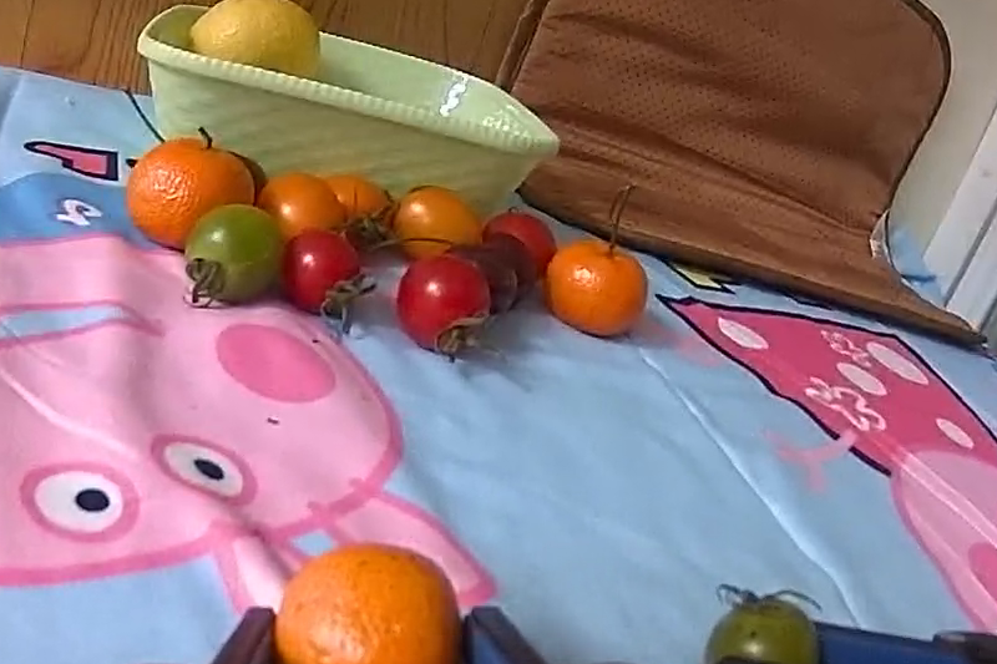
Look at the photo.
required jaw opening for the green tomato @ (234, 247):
1.1 inches
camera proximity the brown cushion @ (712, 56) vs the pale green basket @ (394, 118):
The pale green basket
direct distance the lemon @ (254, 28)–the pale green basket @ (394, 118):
4.8 inches
